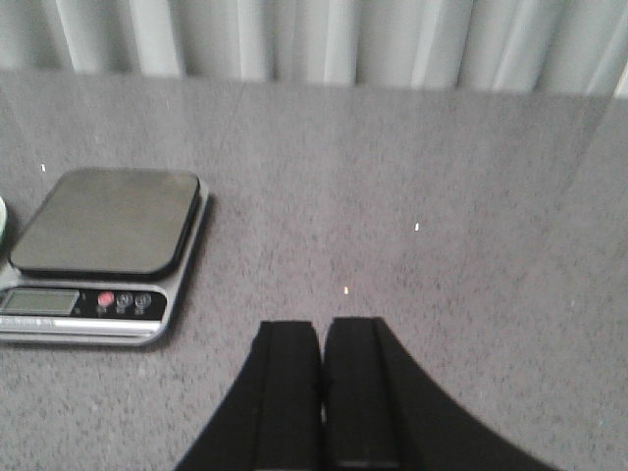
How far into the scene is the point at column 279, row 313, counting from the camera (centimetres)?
40.5
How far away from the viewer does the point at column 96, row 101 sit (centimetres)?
68.0
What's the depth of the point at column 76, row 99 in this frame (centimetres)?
68.3
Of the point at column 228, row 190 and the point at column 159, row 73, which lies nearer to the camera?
point at column 228, row 190
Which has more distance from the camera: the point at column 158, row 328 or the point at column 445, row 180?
point at column 445, row 180
